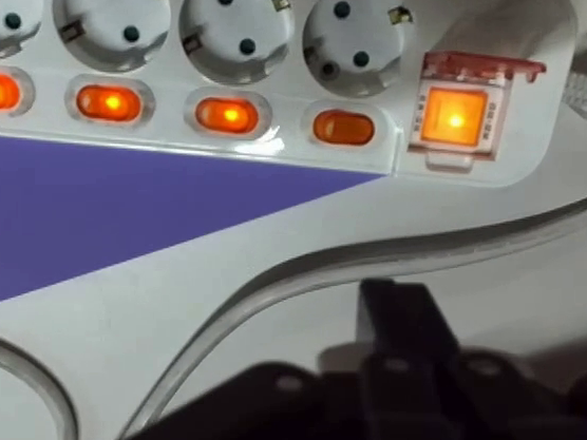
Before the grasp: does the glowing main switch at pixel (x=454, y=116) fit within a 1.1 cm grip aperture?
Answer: no
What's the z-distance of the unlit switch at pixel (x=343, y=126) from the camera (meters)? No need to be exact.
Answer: 0.28 m
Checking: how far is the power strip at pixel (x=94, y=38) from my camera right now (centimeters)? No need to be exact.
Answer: 28 cm
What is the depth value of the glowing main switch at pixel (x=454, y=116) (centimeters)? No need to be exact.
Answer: 27 cm
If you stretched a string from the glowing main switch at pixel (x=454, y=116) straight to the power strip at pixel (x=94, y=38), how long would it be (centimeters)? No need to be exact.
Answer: 13 cm
